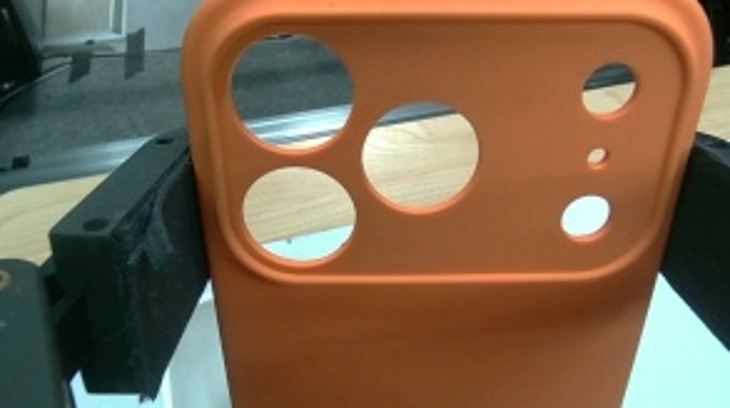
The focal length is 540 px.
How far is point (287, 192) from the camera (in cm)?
40.2
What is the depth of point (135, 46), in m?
1.539
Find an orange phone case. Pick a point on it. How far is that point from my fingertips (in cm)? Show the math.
Where the fingertips would meet: pixel (421, 156), depth ≈ 11.2 cm
Orange phone case: pixel (444, 337), depth ≈ 9.3 cm
Ahead = object depth - fingertip depth = 9.3 - 11.2 = -1.9 cm
Right of the fingertips ≈ 0.2 cm
Down from the fingertips ≈ 3.1 cm
Distance = √(ahead² + right² + down²) = √((-1.9)² + 0.2² + 3.1²) = 3.6 cm
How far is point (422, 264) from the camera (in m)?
0.088
